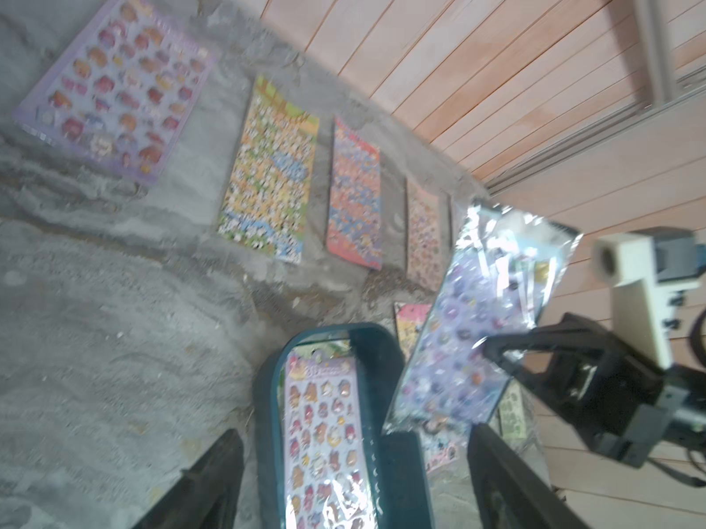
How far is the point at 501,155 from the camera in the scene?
76.7 centimetres

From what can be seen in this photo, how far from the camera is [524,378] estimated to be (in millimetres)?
225

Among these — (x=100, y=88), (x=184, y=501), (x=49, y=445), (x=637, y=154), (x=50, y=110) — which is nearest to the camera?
(x=184, y=501)

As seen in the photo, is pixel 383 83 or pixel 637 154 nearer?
pixel 383 83

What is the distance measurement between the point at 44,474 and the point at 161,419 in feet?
0.214

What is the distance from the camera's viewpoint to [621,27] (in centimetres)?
50.7

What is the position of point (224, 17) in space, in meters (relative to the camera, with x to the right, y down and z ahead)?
(-0.163, -0.295, 0.386)

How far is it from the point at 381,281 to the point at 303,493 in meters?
0.257

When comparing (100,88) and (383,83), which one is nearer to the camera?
(100,88)

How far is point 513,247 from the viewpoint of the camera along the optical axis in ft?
0.751

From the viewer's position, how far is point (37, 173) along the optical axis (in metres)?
0.227

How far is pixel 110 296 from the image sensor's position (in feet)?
0.769

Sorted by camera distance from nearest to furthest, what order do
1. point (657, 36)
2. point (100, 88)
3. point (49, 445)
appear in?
point (49, 445), point (100, 88), point (657, 36)

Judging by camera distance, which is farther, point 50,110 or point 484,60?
point 484,60

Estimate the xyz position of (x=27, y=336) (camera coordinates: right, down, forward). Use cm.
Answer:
(-21.8, 4.5, 20.1)

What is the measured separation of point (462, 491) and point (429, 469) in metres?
0.083

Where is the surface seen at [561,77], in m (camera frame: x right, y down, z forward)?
(0.409, -0.343, 0.583)

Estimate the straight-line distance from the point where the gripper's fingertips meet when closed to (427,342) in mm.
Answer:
163

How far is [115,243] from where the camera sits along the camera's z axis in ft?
0.806

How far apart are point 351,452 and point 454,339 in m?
0.176

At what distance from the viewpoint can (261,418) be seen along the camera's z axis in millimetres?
257

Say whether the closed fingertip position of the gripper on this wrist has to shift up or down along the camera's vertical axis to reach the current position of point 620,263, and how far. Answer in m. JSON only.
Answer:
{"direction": "up", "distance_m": 0.053}

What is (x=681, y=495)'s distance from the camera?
0.520 m

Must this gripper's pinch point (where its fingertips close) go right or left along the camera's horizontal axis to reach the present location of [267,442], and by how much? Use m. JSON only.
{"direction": "left", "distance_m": 0.072}

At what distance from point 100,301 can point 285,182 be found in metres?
0.218

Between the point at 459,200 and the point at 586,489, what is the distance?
25.25 inches

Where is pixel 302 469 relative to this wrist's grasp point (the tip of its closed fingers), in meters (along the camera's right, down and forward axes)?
(-0.050, 0.136, 0.193)
